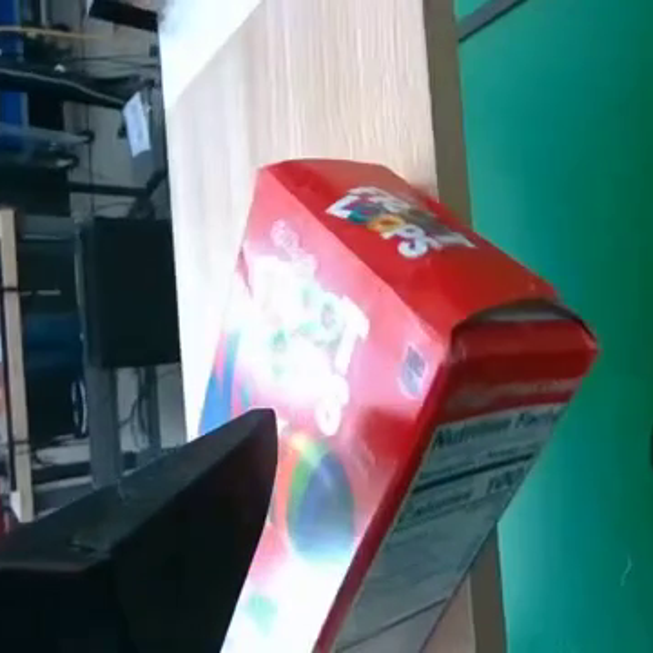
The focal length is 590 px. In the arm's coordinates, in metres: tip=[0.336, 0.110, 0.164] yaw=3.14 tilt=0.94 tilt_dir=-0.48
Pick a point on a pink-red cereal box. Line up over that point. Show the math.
Pink-red cereal box: pixel (370, 418)
Spot straight below the gripper: (467, 434)
Gap right in the image ≈ -0.007 m
Gap up in the image ≈ 0.004 m
Image right, in the arm's axes = (cos(yaw), sin(yaw)) = (cos(3.14), sin(3.14)) = (-1.000, 0.002)
Image up, in the arm's axes = (-sin(yaw), cos(yaw)) = (-0.002, -1.000)
Move = gap right * image right + gap up * image up = -0.007 * (-1.000, 0.002) + 0.004 * (-0.002, -1.000) = (0.007, -0.004) m
Target = tip + move = (0.336, 0.110) + (0.007, -0.004) = (0.343, 0.106) m
Length of the move = sqrt(0.007^2 + (-0.004)^2) = 0.008 m
Already lined up (within 0.02 m)? 0.008 < 0.02, so yes
